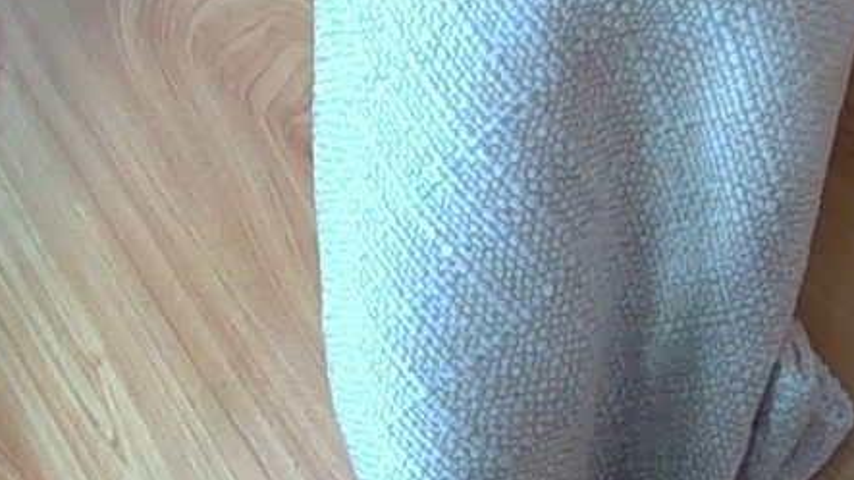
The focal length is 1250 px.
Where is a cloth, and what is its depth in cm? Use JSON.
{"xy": [571, 151], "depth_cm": 12.3}
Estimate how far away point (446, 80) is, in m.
0.122
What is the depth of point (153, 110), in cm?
24.1
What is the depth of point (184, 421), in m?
0.246
